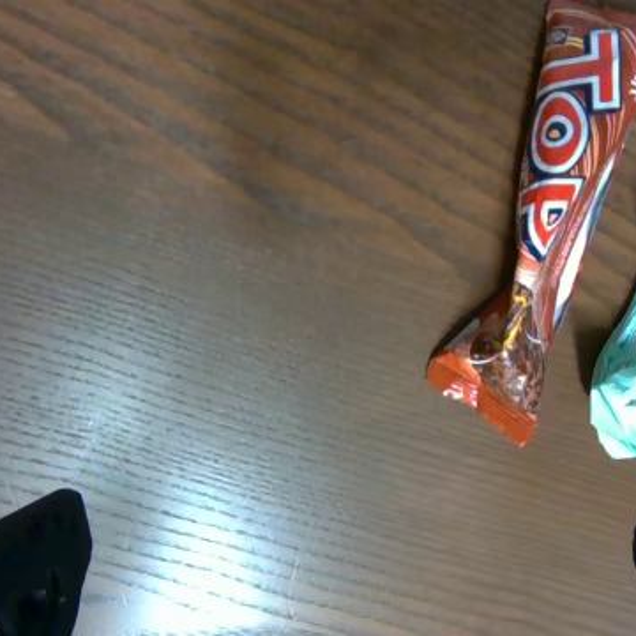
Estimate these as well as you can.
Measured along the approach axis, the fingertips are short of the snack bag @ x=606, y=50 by 16.7 centimeters.
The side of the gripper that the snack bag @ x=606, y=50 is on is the right.
